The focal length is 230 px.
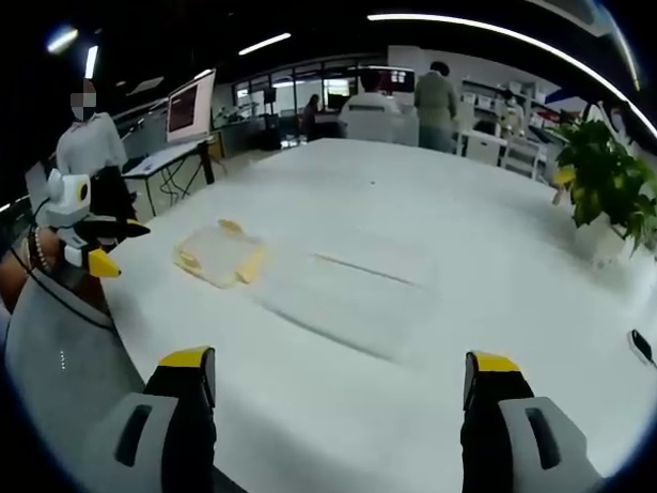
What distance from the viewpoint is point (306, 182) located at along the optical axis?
0.58 metres

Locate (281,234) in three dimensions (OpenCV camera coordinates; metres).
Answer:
(-0.080, -0.020, 0.381)

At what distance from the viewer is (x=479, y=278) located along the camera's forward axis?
0.27 m

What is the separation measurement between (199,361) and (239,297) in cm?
19.7

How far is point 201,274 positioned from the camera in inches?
12.04

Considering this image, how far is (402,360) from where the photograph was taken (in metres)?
0.19

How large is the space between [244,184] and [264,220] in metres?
0.27

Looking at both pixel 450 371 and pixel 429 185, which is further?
pixel 429 185

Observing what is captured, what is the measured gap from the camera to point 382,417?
0.481 ft

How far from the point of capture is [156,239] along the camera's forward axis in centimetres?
41.1

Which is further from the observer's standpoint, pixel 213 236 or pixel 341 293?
pixel 213 236

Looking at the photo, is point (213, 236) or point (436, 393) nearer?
point (436, 393)

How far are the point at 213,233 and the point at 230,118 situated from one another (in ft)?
17.40

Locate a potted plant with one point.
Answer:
(609, 186)

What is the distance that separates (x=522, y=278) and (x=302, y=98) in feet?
15.85

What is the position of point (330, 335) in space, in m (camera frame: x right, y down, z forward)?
(0.002, 0.092, 0.222)

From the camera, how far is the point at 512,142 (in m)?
1.84

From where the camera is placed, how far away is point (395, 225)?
0.39 m
